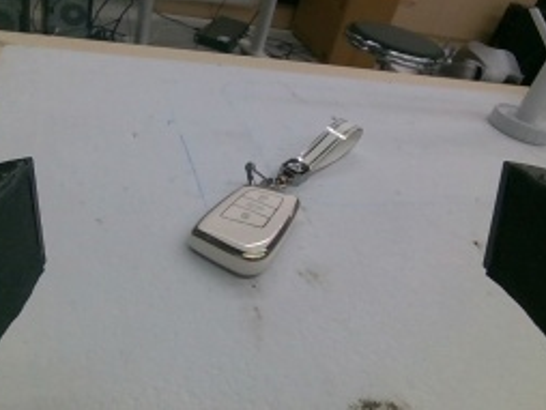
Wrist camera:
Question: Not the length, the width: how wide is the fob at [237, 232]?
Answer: approximately 38 mm

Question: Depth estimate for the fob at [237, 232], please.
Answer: approximately 231 mm

